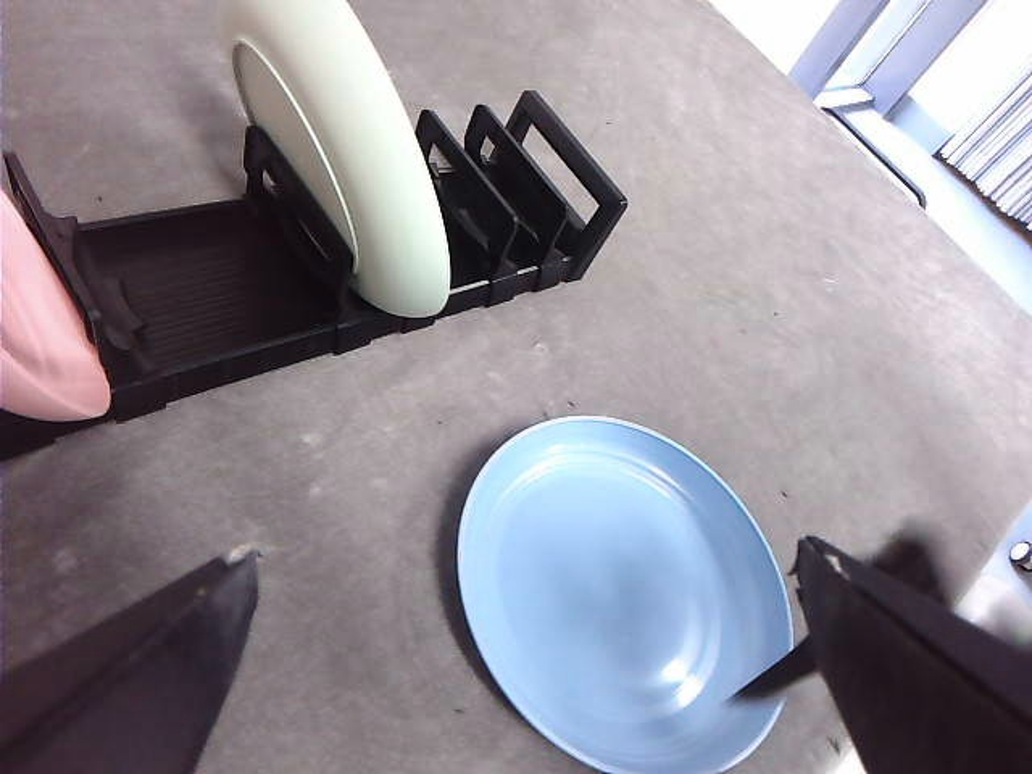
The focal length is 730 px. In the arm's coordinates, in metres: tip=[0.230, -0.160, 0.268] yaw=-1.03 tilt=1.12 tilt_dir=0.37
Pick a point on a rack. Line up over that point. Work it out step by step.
Rack: at (195, 308)
Going straight down, the gripper lands: below the image
Offset right in the image ~ -0.121 m
Offset up in the image ~ 0.248 m
Image right, in the arm's axes = (cos(yaw), sin(yaw)) = (cos(-1.03), sin(-1.03)) = (0.515, -0.857)
Image up, in the arm's axes = (-sin(yaw), cos(yaw)) = (0.857, 0.515)
Move = offset right * image right + offset up * image up = -0.121 * (0.515, -0.857) + 0.248 * (0.857, 0.515) = (0.150, 0.231) m
New position = tip + move = (0.230, -0.160) + (0.150, 0.231) = (0.380, 0.071) m
Length of the move = sqrt(0.150**2 + 0.231**2) = 0.275 m
Lined up already (within 0.02 m)? 0.275 >= 0.02, so no
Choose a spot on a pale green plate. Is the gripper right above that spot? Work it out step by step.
Pale green plate: at (347, 162)
Going straight down, the gripper lands: below the image
Offset right in the image ~ -0.054 m
Offset up in the image ~ 0.223 m
Image right, in the arm's axes = (cos(yaw), sin(yaw)) = (cos(-1.03), sin(-1.03)) = (0.515, -0.857)
Image up, in the arm's axes = (-sin(yaw), cos(yaw)) = (0.857, 0.515)
Move = offset right * image right + offset up * image up = -0.054 * (0.515, -0.857) + 0.223 * (0.857, 0.515) = (0.163, 0.161) m
New position = tip + move = (0.230, -0.160) + (0.163, 0.161) = (0.393, 0.001) m
Length of the move = sqrt(0.163**2 + 0.161**2) = 0.229 m
Lined up (within 0.02 m)? 0.229 >= 0.02, so no
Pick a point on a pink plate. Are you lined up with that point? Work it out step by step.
Pink plate: at (41, 323)
Going straight down, the gripper lands: below the image
Offset right in the image ~ -0.175 m
Offset up in the image ~ 0.194 m
Image right, in the arm's axes = (cos(yaw), sin(yaw)) = (cos(-1.03), sin(-1.03)) = (0.515, -0.857)
Image up, in the arm's axes = (-sin(yaw), cos(yaw)) = (0.857, 0.515)
Move = offset right * image right + offset up * image up = -0.175 * (0.515, -0.857) + 0.194 * (0.857, 0.515) = (0.076, 0.250) m
New position = tip + move = (0.230, -0.160) + (0.076, 0.250) = (0.306, 0.090) m
Length of the move = sqrt(0.076**2 + 0.250**2) = 0.261 m
Lined up (within 0.02 m)? 0.261 >= 0.02, so no
